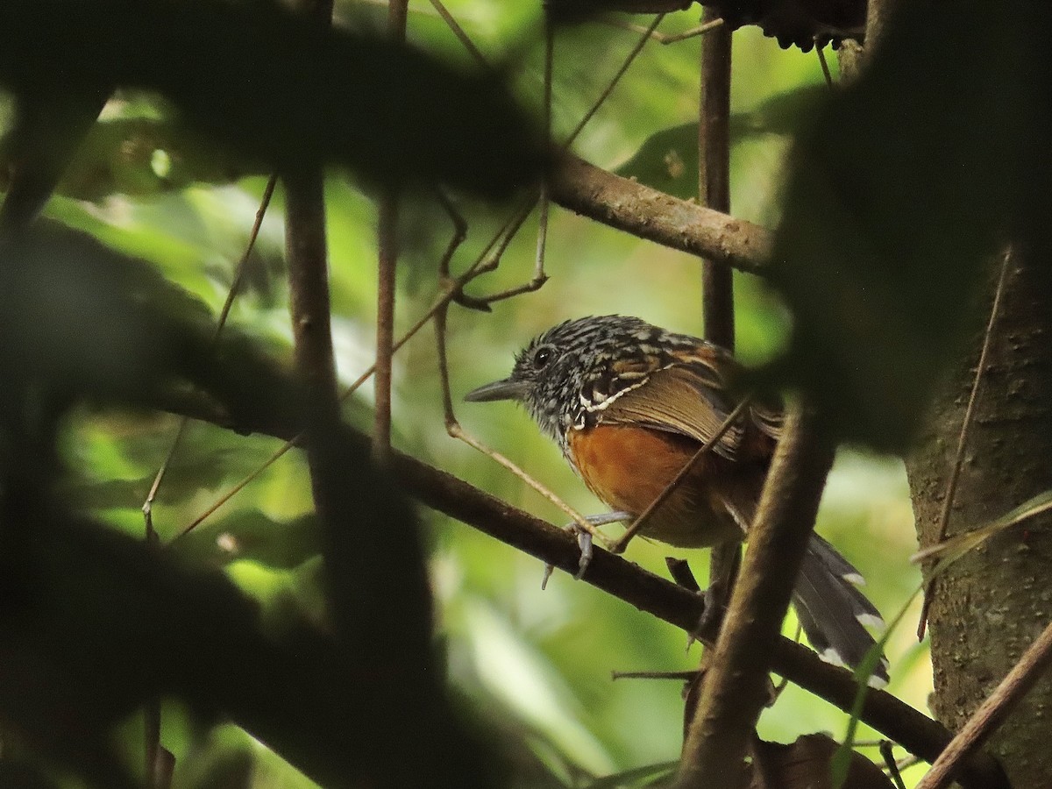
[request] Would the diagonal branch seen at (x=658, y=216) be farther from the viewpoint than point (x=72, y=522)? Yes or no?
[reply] yes
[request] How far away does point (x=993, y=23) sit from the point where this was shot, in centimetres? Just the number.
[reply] 25.5
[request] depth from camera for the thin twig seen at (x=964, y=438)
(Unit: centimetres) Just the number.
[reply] 45.9
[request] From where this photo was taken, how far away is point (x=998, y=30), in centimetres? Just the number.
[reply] 25.4
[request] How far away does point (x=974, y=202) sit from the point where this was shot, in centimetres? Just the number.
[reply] 25.1
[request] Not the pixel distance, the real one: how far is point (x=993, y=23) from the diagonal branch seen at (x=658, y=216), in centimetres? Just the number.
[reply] 22.3
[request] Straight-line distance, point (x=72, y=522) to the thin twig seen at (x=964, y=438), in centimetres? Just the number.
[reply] 26.9
